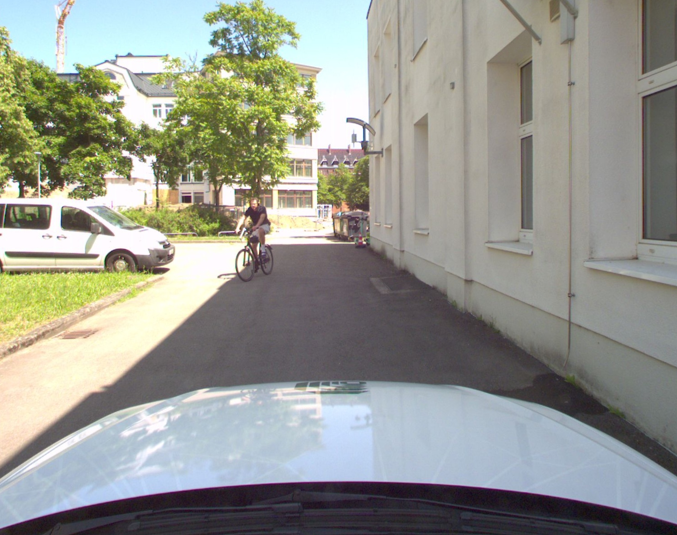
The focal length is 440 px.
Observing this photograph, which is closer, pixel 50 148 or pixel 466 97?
pixel 466 97

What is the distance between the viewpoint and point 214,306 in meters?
7.27

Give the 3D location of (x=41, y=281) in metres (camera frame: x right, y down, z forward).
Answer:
(-5.68, 0.26, 8.31)

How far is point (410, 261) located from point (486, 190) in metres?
4.55

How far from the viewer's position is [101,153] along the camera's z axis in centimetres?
2445

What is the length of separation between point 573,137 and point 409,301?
12.8 feet

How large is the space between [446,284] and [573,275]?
3396mm

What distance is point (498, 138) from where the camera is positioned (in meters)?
5.53

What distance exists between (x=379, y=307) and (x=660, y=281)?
4277 millimetres

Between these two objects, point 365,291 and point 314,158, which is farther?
point 314,158

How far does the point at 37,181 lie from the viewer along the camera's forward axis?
21.7 metres

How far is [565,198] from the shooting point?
3838 millimetres

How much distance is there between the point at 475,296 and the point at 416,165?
4076mm

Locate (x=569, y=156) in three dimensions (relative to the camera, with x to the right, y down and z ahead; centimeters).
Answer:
(198, -95, 376)

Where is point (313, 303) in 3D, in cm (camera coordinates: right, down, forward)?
(-42, 57, 731)

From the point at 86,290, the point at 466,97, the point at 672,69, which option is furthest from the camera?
the point at 86,290

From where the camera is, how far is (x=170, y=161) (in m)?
26.4

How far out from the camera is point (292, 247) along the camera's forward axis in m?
17.7

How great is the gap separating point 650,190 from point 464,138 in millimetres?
2748

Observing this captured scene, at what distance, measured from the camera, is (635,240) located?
3665 mm

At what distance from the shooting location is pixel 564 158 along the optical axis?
379 centimetres

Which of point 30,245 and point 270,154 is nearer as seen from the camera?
point 30,245

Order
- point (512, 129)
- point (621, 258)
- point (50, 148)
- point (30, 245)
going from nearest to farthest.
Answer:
1. point (621, 258)
2. point (512, 129)
3. point (30, 245)
4. point (50, 148)
